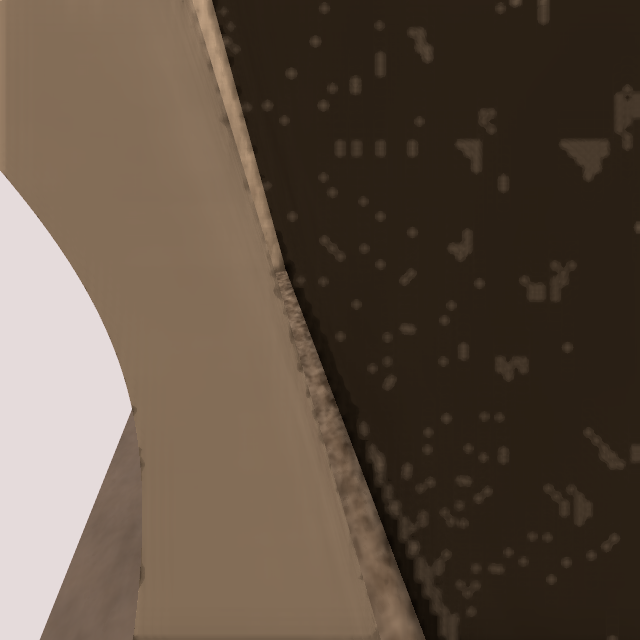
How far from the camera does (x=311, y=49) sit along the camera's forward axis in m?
0.182

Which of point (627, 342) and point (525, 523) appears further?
point (525, 523)

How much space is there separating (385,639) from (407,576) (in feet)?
0.465

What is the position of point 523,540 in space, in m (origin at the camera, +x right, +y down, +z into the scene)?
(0.089, 0.096, 0.111)

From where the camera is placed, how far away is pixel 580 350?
66 millimetres

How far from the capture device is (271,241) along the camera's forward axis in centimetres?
172.8

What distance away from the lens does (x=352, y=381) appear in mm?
429

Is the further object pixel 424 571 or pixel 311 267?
pixel 311 267

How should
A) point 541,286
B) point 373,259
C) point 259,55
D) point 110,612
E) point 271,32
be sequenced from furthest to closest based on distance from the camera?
point 110,612, point 259,55, point 271,32, point 373,259, point 541,286

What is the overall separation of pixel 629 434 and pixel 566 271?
0.041 meters

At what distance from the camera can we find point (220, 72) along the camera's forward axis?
1.223m

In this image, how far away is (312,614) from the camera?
0.141ft

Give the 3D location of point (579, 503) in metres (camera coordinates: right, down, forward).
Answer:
(0.081, 0.057, 0.079)

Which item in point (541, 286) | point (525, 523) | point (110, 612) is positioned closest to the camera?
point (541, 286)

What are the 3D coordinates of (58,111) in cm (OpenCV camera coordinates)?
(-1.7, -1.4, 1.7)

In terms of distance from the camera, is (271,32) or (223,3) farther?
(223,3)

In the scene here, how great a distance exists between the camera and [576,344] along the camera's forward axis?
0.066m

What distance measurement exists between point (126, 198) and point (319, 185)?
0.916 ft

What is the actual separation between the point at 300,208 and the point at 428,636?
0.762 metres

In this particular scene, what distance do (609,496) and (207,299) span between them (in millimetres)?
113

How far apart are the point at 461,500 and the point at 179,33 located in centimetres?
28.7

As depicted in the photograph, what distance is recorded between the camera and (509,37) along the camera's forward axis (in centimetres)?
6.1

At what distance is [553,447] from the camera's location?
82 mm
